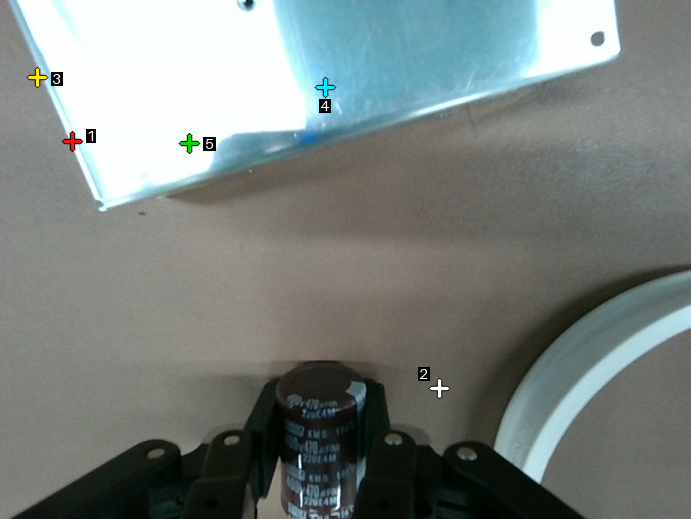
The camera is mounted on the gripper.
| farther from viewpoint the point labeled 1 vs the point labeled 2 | the point labeled 2 |
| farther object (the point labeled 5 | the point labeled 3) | the point labeled 3 |
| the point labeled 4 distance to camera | 97 millimeters |
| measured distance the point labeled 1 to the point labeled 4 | 61 millimeters |
